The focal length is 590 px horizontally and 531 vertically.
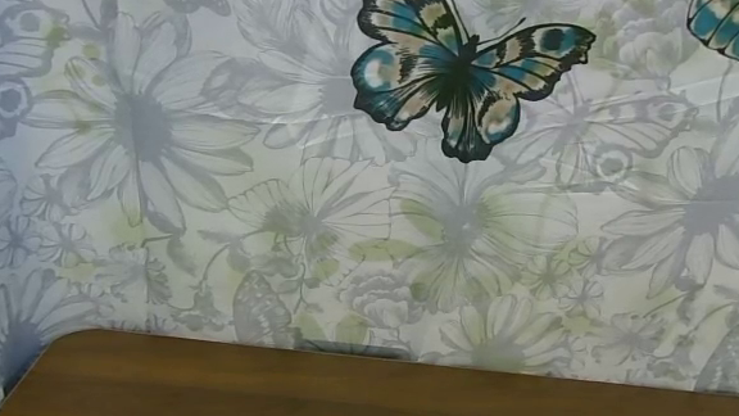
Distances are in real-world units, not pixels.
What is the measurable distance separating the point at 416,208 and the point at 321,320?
0.210m

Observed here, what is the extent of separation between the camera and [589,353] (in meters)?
0.721

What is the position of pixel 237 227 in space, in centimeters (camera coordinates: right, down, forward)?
(-14.1, 2.3, 64.2)

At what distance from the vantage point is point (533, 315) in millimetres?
702

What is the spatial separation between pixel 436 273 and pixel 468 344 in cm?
12.9

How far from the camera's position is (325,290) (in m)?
0.721

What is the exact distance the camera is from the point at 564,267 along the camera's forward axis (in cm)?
66.6

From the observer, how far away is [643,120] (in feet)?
1.877

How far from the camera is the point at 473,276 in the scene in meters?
0.690

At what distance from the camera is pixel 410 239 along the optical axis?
67.6 cm

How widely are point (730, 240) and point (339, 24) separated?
0.500 metres

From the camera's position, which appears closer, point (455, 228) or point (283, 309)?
point (455, 228)

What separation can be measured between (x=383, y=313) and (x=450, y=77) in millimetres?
336

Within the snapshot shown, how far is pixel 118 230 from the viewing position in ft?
2.211

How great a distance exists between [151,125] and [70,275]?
0.239 metres

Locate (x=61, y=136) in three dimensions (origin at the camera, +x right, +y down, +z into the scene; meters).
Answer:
(-0.309, -0.079, 0.609)

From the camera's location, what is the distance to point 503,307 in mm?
704

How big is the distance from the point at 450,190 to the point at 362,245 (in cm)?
13.5

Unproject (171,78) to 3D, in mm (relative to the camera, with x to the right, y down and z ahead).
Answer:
(-183, -133, 560)
